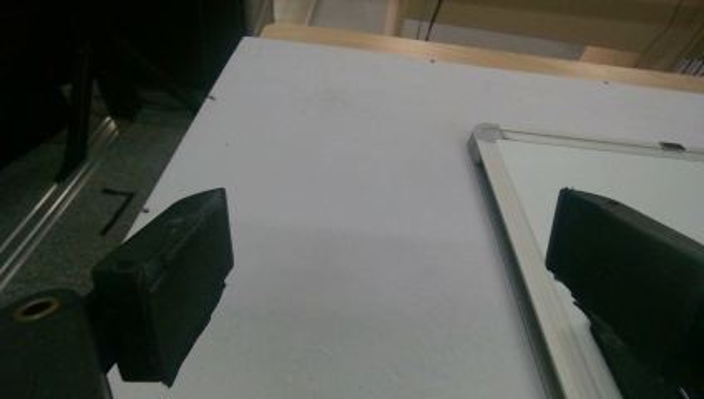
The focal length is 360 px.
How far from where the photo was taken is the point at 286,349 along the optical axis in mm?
162

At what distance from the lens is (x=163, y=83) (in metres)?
1.164

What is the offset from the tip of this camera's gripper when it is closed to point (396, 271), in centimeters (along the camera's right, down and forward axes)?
(1.4, 3.8, 8.6)

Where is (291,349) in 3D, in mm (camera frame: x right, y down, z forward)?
(-27, 68, 162)

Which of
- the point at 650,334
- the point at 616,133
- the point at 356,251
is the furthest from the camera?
the point at 616,133

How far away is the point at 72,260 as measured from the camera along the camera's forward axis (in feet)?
2.884

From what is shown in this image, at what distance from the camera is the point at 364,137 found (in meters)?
0.279

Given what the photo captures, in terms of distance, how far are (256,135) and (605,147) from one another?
0.909 feet

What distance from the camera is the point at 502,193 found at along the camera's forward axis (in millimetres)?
235

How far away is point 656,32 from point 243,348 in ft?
4.327

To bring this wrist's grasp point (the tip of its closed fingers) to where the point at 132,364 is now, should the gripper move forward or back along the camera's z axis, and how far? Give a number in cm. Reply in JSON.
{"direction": "back", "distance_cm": 4.9}

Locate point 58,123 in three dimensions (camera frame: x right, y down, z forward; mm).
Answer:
(-857, -222, 1044)

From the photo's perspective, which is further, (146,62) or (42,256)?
(146,62)

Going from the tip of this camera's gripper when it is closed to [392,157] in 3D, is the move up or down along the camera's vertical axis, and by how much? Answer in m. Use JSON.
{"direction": "up", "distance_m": 0.033}

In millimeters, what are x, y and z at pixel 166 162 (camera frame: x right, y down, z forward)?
(-593, -121, 1149)

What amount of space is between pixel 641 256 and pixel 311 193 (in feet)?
0.589

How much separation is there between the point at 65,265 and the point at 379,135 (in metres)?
0.949

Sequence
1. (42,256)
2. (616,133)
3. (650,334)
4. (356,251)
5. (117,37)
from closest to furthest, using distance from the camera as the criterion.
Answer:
(650,334) → (356,251) → (616,133) → (42,256) → (117,37)

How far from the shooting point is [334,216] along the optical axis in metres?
0.220

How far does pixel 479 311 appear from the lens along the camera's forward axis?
187 mm

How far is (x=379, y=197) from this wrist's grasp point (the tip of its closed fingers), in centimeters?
12.5

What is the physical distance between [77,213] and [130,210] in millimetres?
131

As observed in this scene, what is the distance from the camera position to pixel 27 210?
3.131 ft

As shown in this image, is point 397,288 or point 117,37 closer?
point 397,288

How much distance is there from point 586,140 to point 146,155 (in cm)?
122.4

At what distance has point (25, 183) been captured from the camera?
39.78 inches

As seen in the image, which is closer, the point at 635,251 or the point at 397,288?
the point at 635,251
